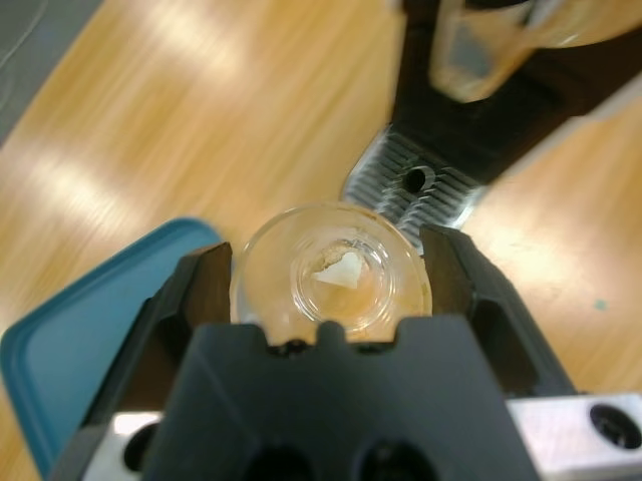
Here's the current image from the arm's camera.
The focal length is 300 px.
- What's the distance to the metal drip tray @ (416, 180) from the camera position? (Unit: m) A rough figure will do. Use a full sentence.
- Measured from the camera, the metal drip tray @ (416, 180) is 0.21 meters away.
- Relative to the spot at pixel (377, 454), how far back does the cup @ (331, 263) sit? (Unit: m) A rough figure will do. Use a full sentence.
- Taking the spot at pixel (377, 454) as the reference, the cup @ (331, 263) is farther away by 0.15 meters.
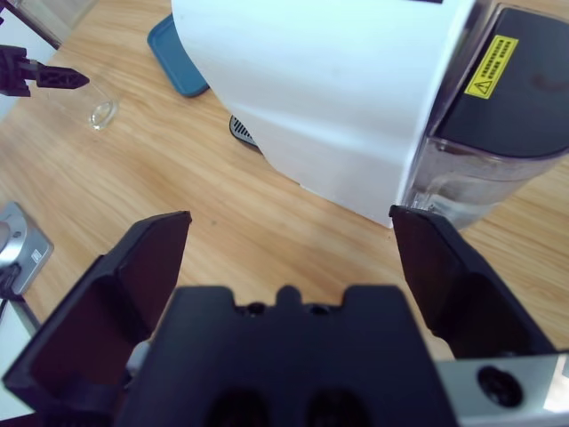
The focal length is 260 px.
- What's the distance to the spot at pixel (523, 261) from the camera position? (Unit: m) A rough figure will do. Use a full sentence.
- Measured from the camera, the spot at pixel (523, 261) is 0.25 meters away.
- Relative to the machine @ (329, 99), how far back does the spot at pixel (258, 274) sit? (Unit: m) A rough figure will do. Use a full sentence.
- Taking the machine @ (329, 99) as the reference, the spot at pixel (258, 274) is farther away by 0.16 meters.
